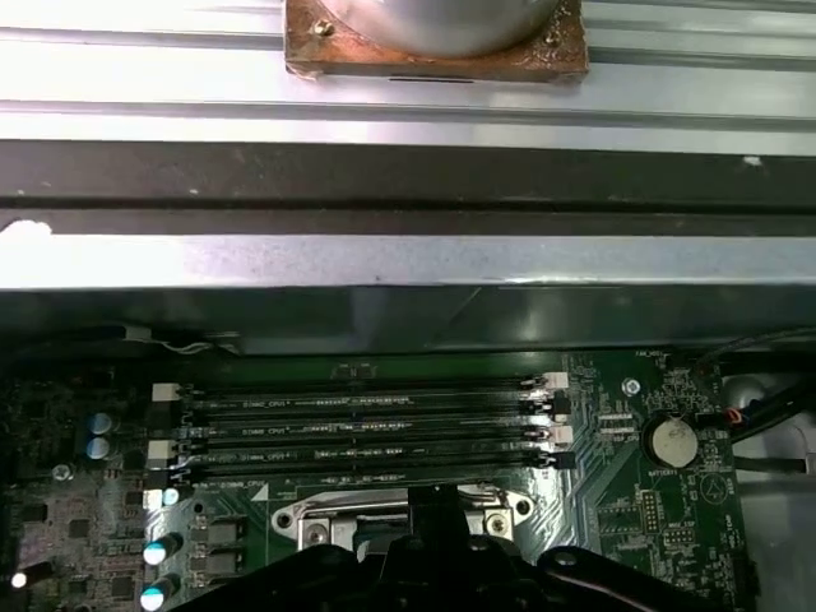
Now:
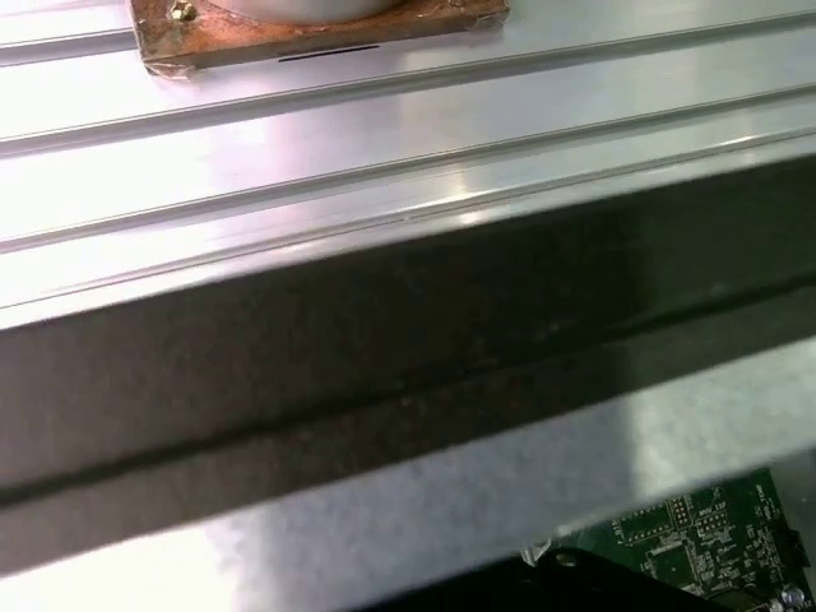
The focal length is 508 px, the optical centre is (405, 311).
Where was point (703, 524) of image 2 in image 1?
[670, 536]
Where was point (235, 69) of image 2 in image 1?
[353, 79]
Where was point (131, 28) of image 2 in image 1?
[282, 34]
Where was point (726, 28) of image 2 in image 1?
[780, 120]
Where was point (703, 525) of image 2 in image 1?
[670, 537]
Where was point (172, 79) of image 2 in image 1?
[304, 78]
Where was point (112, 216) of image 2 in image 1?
hidden
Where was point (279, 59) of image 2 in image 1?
[390, 78]
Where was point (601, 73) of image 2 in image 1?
[658, 138]
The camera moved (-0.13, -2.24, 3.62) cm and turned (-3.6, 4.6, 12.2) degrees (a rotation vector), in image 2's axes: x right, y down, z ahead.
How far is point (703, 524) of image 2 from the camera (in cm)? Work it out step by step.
In image 1: (670, 536)
Lens distortion: small
Corrected for the turn = (670, 536) rotated by (3.6, -4.6, -12.2) degrees = (651, 438)
Parallax in y = 438 - 524 = -86 px
Pixels from centre = 438 - 311 = 127 px
Depth = (focal length * move down - pixels from centre * move ahead) / parallax = (508 * (-2.24) - 127 * 3.62) / (-86) = (-1137.92 - 459.74) / (-86) = -1597.66 / (-86) = 18.6 cm
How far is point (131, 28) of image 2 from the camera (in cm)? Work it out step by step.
In image 1: (282, 34)
Lens distortion: small
Corrected for the turn = (282, 34) rotated by (3.6, -4.6, -12.2) degrees = (169, 22)
Parallax in x = 169 - 131 = 38 px
Pixels from centre = 169 - 405 = -236 px
Depth = (focal length * move right - pixels from centre * move ahead) / parallax = (508 * (-0.13) - (-236) * 3.62) / 38 = (-66.04 - (-854.32)) / 38 = 788.28 / 38 = 20.7 cm
